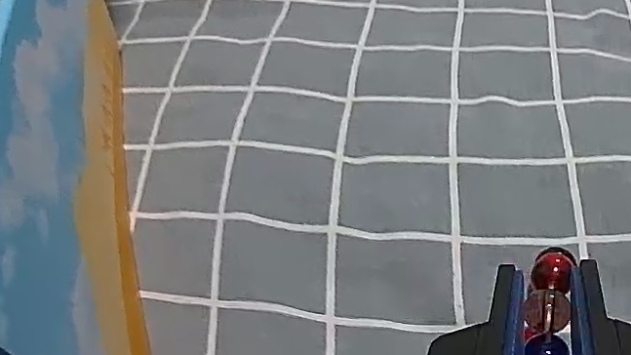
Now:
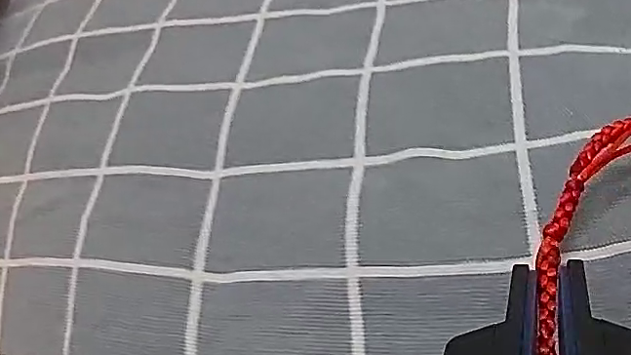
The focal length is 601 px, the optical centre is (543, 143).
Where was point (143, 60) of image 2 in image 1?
[278, 22]
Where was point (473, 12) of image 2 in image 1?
[524, 24]
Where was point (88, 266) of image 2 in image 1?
[242, 149]
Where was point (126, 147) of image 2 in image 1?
[272, 76]
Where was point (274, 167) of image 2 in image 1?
[394, 98]
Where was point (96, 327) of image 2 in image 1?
[250, 187]
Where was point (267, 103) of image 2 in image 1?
[385, 61]
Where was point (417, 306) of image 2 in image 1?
[496, 182]
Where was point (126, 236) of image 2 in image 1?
[277, 131]
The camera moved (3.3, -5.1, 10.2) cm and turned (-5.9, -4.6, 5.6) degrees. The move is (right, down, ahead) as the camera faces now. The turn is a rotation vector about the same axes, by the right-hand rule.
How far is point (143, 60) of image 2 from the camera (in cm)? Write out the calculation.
Same point in image 1: (278, 22)
Lens distortion: too large to triangulate
Estimated depth: about 20.1 cm
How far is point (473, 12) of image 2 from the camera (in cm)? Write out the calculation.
Same point in image 1: (524, 24)
Lens distortion: small
Corrected for the turn = (524, 24) rotated by (5.9, 4.6, -5.6) degrees = (557, -42)
Shift in x = 557 - 473 = 84 px
Pixels from centre = 557 - 543 = 14 px
Depth = (focal length * move right - pixels from centre * move ahead) / shift = (601 * 3.3 - 14 * 10.2) / 84 = (1983.3 - 142.8) / 84 = 1840.5 / 84 = 21.9 cm
